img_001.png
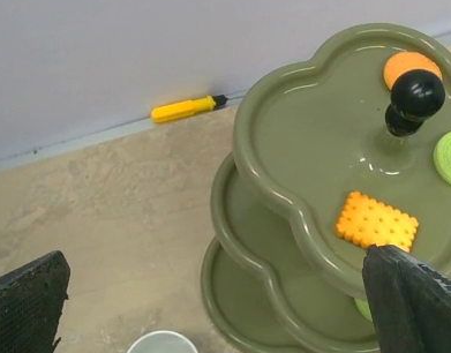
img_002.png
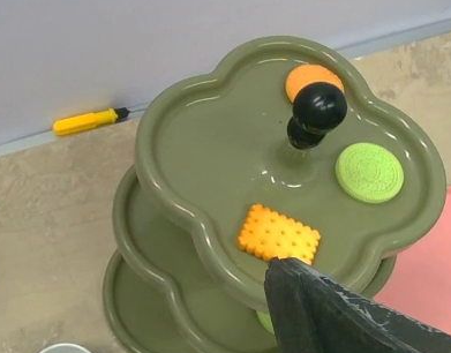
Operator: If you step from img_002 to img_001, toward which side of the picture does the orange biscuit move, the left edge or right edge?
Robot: right edge
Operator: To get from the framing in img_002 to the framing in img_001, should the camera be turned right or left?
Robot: left
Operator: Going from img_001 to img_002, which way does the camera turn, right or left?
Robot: right
